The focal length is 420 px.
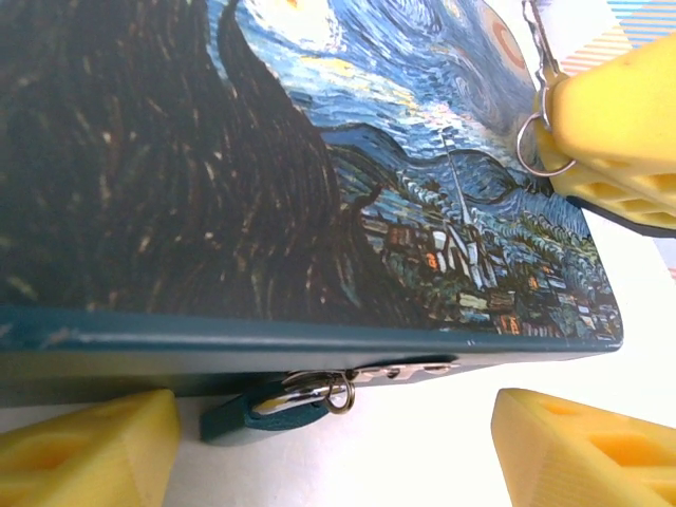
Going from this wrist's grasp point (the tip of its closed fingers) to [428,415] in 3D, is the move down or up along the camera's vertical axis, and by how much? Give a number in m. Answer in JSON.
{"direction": "down", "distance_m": 0.028}

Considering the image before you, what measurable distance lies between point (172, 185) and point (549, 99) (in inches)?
3.44

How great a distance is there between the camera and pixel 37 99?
39 mm

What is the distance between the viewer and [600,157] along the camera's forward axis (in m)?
0.092

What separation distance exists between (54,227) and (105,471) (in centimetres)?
4.9

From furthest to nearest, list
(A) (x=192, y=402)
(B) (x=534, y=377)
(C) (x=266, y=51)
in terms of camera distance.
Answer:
(B) (x=534, y=377)
(A) (x=192, y=402)
(C) (x=266, y=51)

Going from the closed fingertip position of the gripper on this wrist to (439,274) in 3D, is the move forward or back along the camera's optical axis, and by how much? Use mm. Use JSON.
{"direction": "back", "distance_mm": 23}

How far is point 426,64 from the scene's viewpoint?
96mm

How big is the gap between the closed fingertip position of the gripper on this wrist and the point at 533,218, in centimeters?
6.8

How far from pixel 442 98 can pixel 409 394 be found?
0.365 feet

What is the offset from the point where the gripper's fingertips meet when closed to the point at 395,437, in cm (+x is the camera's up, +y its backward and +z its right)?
(-3.0, -5.5, 2.2)

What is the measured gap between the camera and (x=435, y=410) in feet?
0.545

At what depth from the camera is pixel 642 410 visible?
309 mm

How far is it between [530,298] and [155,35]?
3.22 inches

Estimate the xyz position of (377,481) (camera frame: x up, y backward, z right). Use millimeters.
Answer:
(-75, -136, 15)

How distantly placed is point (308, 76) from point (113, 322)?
4.9cm

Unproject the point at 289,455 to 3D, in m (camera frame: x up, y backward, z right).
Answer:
(-0.058, -0.120, -0.012)

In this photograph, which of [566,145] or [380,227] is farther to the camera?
[566,145]

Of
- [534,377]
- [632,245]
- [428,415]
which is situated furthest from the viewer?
[632,245]

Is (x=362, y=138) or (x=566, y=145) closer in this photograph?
(x=362, y=138)

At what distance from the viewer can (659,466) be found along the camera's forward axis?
62 millimetres

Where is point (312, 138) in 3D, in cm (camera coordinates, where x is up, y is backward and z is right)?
(1.7, -6.2, -0.3)

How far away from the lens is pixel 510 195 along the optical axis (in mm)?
99

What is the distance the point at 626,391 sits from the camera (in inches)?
11.90

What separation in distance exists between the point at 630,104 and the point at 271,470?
12.5 cm

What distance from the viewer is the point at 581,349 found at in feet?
0.307

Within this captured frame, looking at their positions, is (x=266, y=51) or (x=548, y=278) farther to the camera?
(x=548, y=278)
